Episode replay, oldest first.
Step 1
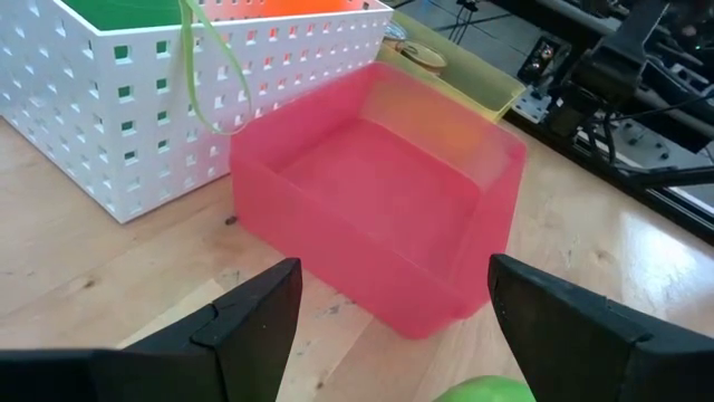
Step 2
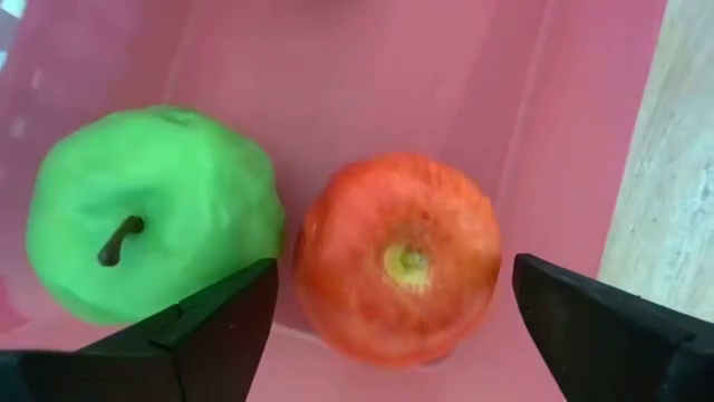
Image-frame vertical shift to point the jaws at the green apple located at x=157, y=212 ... up
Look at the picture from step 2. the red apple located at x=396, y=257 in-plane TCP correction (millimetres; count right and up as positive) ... +0, +7
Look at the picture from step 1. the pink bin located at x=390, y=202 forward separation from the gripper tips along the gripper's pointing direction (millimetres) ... 221
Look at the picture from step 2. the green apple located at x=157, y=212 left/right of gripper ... left
